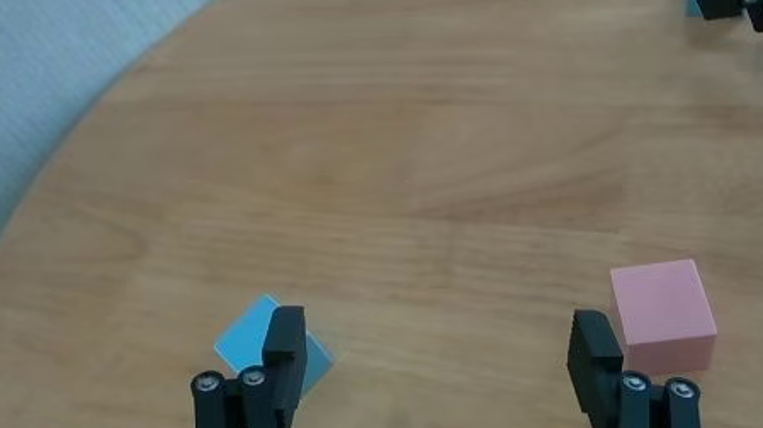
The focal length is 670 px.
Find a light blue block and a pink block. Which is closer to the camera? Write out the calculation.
Light blue block: at (240, 343), depth ≈ 27.0 cm
Pink block: at (666, 321), depth ≈ 22.7 cm
Comparison: 22.7 < 27.0
Closer to the camera: pink block
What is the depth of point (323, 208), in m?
0.344
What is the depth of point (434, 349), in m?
0.279
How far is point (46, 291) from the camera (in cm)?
35.8
